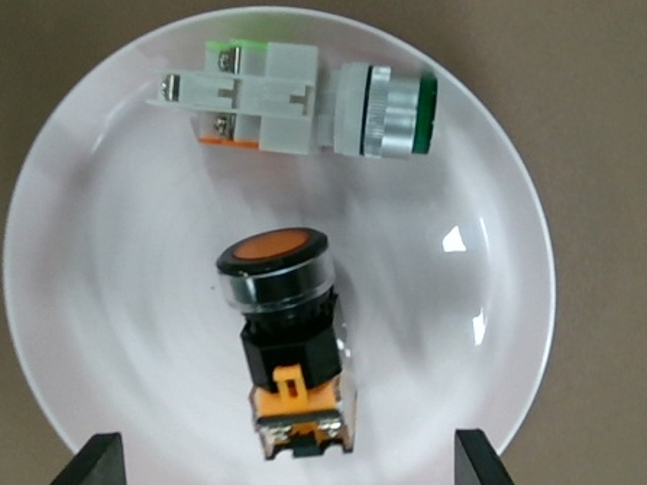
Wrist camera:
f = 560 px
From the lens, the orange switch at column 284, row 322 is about 164mm away.
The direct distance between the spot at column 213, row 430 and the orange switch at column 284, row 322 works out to 76mm.
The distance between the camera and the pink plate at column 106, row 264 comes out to 206mm.
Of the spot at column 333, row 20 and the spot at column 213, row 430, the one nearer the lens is the spot at column 333, row 20.
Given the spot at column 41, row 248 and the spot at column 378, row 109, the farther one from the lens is the spot at column 41, row 248.
